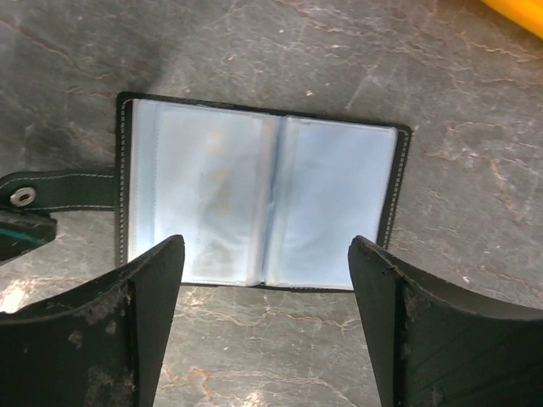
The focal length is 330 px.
Distance of the spot at 501,116 from camera < 400 millimetres? (yes/no) Yes.
How far away from the viewer does the spot at 316,225 sit, in mm? Leave out the unit. 189
Estimate the distance from the camera to the spot at 423,218. (Unit: mm) Leave out the unit. 205
Is the spot at 28,130 further back in the scene than the spot at 461,327? (yes/no) Yes.
Find the distance between the spot at 318,308 and the camera. (Unit: mm) Leave out the unit. 212
How far away from the viewer does the spot at 382,200 sit, in mm? Leave out the unit. 195
